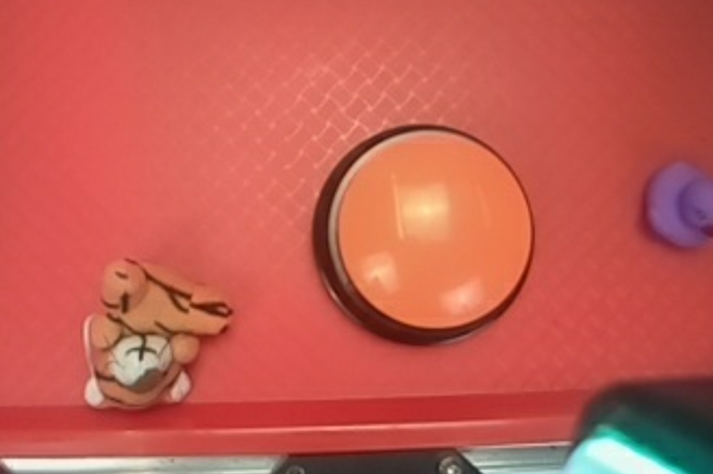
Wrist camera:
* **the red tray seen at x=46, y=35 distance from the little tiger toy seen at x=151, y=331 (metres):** 0.13
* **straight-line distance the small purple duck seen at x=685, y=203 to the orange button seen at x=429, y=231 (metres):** 0.11
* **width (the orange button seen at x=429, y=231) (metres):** 0.08
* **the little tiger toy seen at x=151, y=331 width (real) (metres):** 0.05
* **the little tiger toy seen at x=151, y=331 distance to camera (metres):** 0.28
